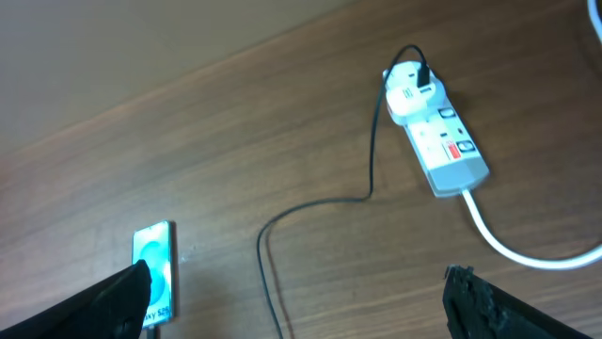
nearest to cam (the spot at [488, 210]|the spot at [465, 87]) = The spot at [488, 210]
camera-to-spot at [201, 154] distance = 529mm
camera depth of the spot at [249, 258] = 416mm
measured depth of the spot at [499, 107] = 409mm
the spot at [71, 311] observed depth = 63mm
